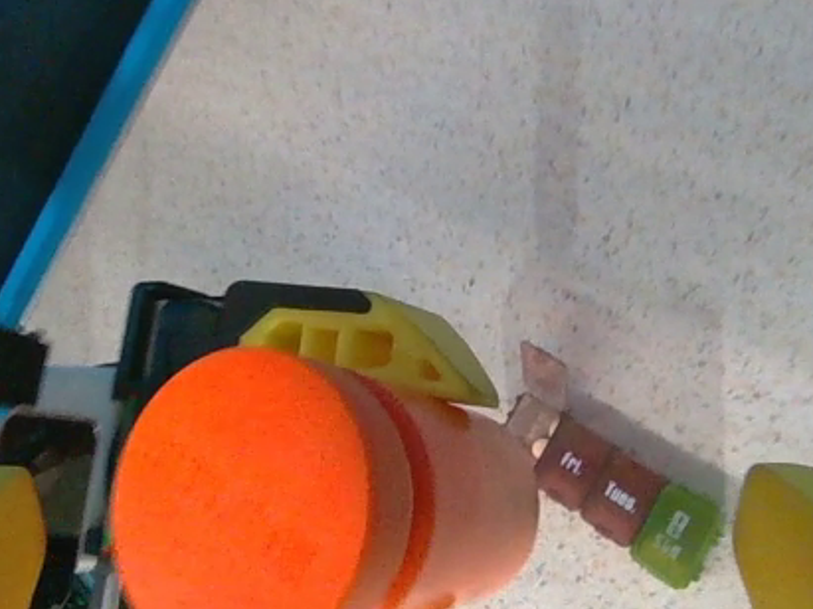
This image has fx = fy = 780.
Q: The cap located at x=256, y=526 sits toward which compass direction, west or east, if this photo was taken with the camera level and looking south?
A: east
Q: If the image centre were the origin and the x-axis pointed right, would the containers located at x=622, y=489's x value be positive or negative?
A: positive
